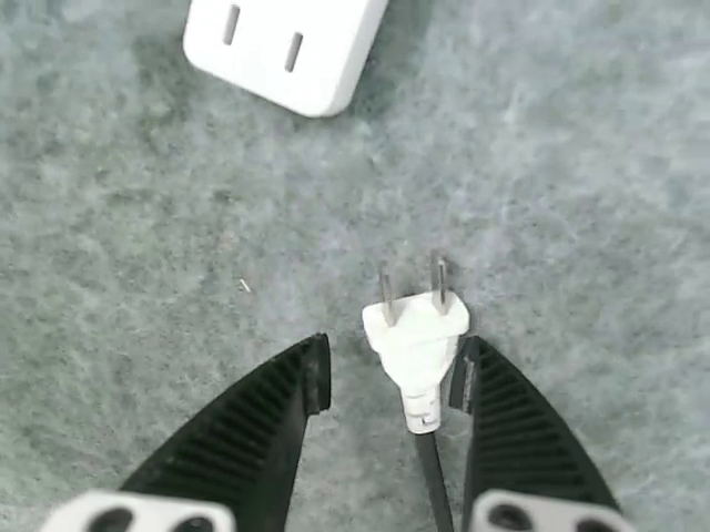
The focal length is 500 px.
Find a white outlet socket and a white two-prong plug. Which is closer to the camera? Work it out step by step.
White outlet socket: pixel (283, 45), depth ≈ 9.0 cm
White two-prong plug: pixel (413, 333), depth ≈ 12.8 cm
Depths: 9.0 < 12.8
Closer to the camera: white outlet socket
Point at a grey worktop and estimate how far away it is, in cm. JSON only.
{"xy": [577, 165], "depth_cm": 11.2}
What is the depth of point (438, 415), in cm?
13.9
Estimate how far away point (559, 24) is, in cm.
10.1
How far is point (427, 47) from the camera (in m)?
0.11
